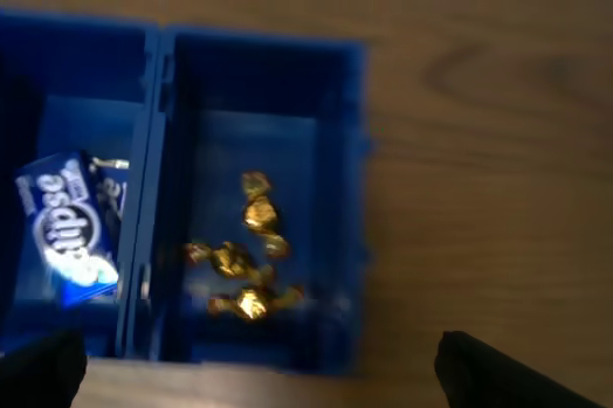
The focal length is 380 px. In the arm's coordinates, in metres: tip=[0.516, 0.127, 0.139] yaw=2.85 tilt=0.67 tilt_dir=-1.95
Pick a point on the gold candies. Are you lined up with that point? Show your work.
Gold candies: at (242, 263)
Where the gripper would land if it went straight down: (250, 301)
Offset right in the image: about -0.006 m
Offset up in the image: about 0.022 m
Image right, in the arm's axes = (cos(yaw), sin(yaw)) = (cos(2.85), sin(2.85)) = (-0.958, 0.287)
Image up, in the arm's axes = (-sin(yaw), cos(yaw)) = (-0.287, -0.958)
Move = offset right * image right + offset up * image up = -0.006 * (-0.958, 0.287) + 0.022 * (-0.287, -0.958) = (-0.001, -0.023) m
Target = tip + move = (0.516, 0.127) + (-0.001, -0.023) = (0.515, 0.104) m
Distance to move = sqrt((-0.001)^2 + (-0.023)^2) = 0.023 m
Lined up (within 0.02 m)? 0.023 >= 0.02, so no
